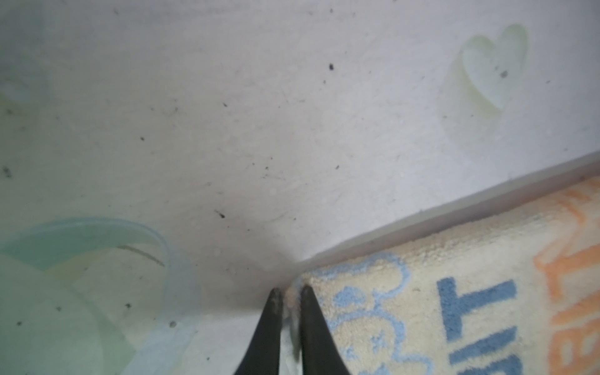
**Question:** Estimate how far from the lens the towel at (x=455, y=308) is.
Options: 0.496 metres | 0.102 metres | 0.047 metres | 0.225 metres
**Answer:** 0.102 metres

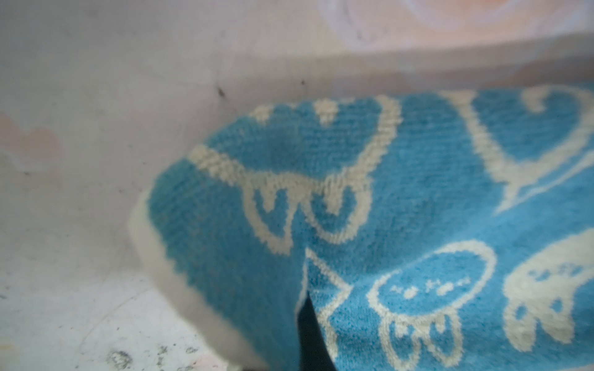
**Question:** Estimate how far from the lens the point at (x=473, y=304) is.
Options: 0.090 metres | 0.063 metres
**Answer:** 0.090 metres

